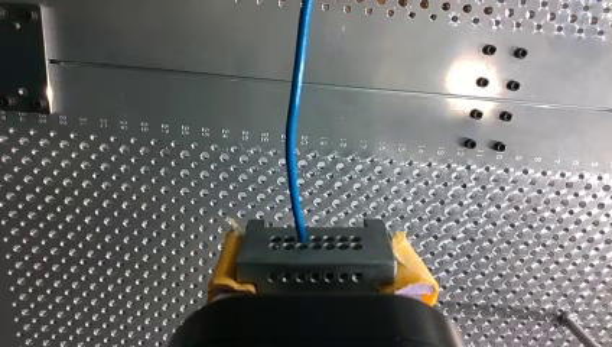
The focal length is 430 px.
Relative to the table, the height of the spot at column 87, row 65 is 0 centimetres.
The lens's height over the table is 43 centimetres.
